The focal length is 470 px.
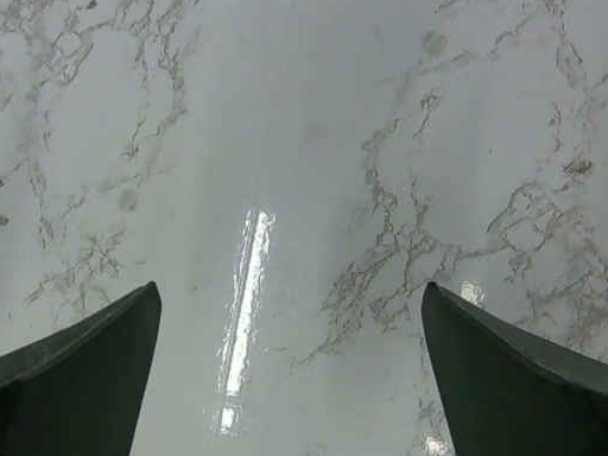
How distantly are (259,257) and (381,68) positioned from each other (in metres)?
0.122

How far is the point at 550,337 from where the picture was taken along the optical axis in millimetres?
229

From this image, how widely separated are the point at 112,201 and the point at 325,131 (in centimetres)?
13.6

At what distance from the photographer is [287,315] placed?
25.6cm

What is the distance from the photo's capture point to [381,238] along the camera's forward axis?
0.247m

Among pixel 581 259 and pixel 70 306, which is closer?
pixel 581 259

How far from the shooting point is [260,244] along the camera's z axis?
26.0cm

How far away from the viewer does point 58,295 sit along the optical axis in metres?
0.286

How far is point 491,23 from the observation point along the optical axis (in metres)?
0.239

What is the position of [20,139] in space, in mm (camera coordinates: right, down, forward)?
(-183, -57, 295)

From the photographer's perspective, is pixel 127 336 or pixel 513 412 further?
pixel 127 336

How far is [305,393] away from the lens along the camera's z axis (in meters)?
0.252

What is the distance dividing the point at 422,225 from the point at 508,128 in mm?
65

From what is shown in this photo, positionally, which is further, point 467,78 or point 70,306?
point 70,306

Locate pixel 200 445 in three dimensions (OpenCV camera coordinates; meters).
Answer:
(-0.060, 0.126, 0.264)

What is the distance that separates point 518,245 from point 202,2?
22.2 cm

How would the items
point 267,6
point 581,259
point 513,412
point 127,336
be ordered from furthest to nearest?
point 267,6
point 581,259
point 127,336
point 513,412

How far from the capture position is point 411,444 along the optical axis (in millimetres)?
240

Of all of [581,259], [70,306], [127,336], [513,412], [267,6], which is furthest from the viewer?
[70,306]

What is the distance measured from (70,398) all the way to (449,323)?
9.3cm

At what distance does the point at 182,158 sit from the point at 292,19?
101 millimetres

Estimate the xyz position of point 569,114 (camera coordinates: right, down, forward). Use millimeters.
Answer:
(131, -56, 230)

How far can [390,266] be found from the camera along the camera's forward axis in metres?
0.245
